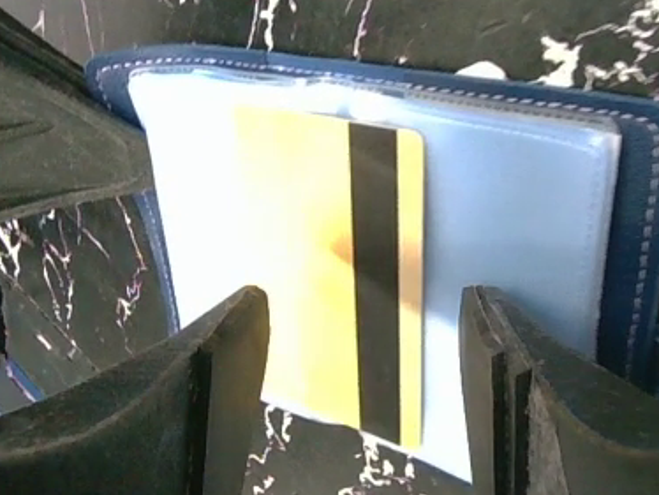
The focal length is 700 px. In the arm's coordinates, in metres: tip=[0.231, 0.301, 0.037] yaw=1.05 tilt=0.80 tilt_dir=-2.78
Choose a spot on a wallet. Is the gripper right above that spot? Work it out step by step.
Wallet: at (367, 191)
Where the gripper would land: (402, 274)
Gap right in the image ≈ -0.009 m
Gap up in the image ≈ 0.019 m
Image right, in the arm's axes = (cos(yaw), sin(yaw)) = (cos(1.05), sin(1.05)) = (0.498, 0.867)
Image up, in the arm's axes = (-sin(yaw), cos(yaw)) = (-0.867, 0.498)
Move = gap right × image right + gap up × image up = -0.009 × (0.498, 0.867) + 0.019 × (-0.867, 0.498) = (-0.021, 0.002) m
Goal = tip + move = (0.231, 0.301) + (-0.021, 0.002) = (0.210, 0.303) m
Distance to move = √((-0.021)² + 0.002²) = 0.021 m
Lined up (within 0.02 m)? 0.021 ≥ 0.02, so no
